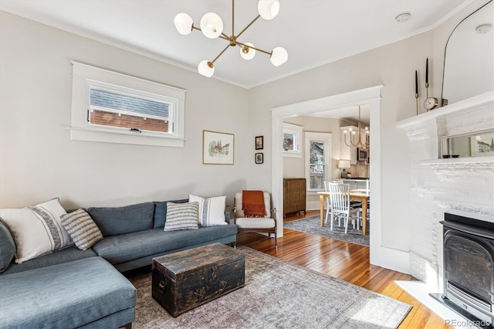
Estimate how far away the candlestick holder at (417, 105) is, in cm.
284.2
